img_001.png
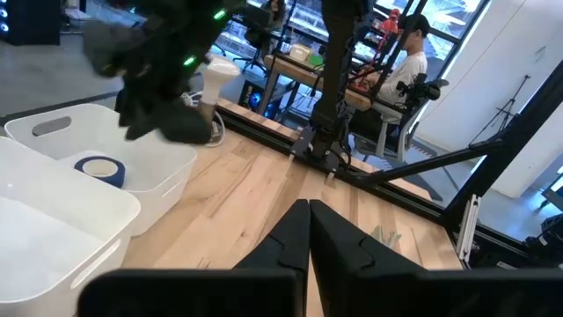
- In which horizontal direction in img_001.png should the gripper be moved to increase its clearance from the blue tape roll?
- Right
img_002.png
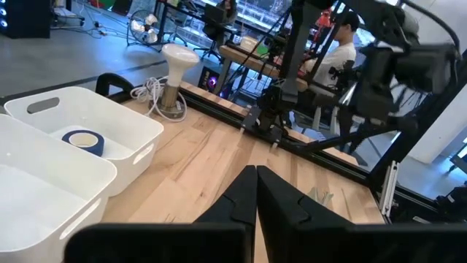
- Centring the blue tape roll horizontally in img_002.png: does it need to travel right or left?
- Right
